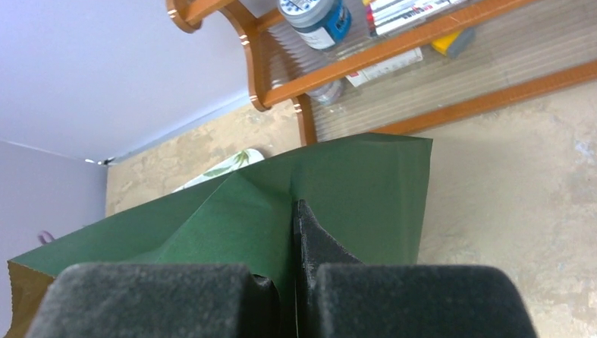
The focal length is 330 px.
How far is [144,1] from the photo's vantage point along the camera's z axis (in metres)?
0.433

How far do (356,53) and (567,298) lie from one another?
36.5 cm

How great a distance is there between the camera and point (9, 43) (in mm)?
467

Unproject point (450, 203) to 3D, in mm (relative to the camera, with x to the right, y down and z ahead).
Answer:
(206, 47, 442)

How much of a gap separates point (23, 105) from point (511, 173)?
32.61 inches

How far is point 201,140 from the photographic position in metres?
0.713

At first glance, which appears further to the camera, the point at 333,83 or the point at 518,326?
the point at 333,83

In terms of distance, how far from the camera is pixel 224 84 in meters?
0.640

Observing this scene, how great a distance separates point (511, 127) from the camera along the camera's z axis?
427 millimetres

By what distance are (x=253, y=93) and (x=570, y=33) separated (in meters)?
0.412

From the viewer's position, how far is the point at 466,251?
42.1cm

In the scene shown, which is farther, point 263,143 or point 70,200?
point 70,200

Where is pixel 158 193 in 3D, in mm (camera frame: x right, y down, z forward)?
(-322, 56, 746)

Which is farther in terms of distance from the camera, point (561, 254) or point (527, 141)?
point (527, 141)

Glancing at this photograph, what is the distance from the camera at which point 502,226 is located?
0.407 m

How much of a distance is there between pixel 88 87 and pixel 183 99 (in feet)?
0.553

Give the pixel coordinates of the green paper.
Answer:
(355, 181)

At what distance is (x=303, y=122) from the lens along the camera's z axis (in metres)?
0.544

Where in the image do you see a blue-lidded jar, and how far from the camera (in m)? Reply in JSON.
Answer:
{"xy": [314, 11], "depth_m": 0.350}
